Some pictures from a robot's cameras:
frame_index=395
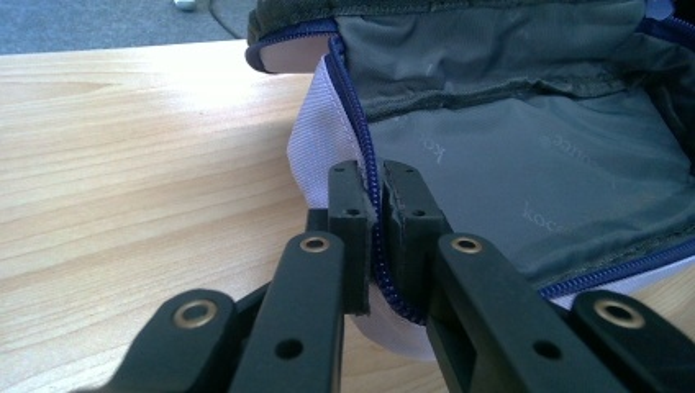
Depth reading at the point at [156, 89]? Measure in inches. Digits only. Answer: 9.9
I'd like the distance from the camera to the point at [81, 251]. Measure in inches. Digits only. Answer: 7.1
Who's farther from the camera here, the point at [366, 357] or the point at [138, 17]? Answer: point at [138, 17]
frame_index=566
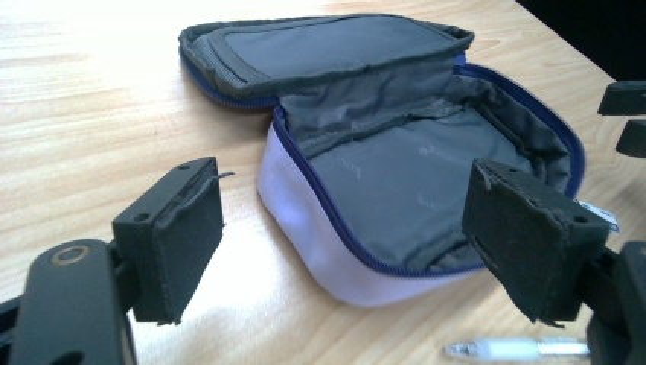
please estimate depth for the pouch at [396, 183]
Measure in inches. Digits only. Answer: 8.3
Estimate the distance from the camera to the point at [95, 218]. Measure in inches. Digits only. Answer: 6.0
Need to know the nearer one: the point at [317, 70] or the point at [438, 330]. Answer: point at [438, 330]
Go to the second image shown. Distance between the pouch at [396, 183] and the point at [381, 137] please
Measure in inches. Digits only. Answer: 1.5
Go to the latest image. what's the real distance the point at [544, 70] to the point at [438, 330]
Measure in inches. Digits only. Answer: 14.6
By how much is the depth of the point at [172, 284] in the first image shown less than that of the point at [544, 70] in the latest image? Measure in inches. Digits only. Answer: 8.4
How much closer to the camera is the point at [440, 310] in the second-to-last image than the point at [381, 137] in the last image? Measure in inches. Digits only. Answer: 6.0
